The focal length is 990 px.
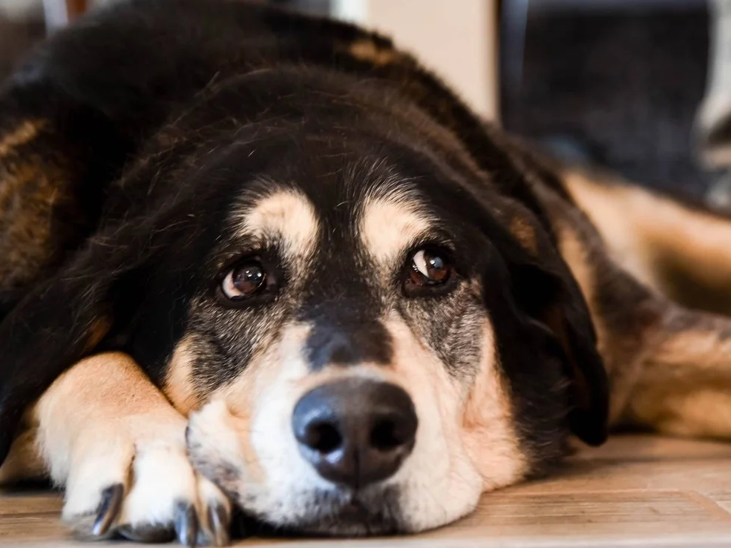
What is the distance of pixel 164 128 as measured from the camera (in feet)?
5.80

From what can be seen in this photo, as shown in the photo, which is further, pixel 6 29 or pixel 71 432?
pixel 6 29

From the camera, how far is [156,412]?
1384mm

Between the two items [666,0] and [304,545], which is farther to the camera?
[666,0]

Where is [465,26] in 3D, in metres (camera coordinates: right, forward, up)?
(0.35, 3.46, 0.87)

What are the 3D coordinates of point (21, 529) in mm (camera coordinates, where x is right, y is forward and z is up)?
(-445, 1317, -332)

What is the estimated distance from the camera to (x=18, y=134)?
6.00 ft

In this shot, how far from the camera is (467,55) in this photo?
11.4ft

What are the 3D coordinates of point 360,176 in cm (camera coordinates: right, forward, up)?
(-1, 154, 15)

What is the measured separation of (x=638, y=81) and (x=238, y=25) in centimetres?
948

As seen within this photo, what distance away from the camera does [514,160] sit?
7.20 feet

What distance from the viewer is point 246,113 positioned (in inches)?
69.0

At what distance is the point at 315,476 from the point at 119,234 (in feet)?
1.93

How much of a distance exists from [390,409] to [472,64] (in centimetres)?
248

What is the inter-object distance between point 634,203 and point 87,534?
2129 millimetres

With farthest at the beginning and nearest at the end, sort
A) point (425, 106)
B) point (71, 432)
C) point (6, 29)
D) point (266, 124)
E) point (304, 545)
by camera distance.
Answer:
point (6, 29), point (425, 106), point (266, 124), point (71, 432), point (304, 545)

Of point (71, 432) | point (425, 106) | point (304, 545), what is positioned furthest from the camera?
point (425, 106)

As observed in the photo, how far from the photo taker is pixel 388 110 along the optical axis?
1882 millimetres

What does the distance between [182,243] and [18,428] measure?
1.24 ft

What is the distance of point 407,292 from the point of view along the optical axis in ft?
4.92

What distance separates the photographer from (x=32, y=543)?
4.05 feet

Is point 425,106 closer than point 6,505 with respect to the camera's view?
No

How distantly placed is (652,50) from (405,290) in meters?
10.2
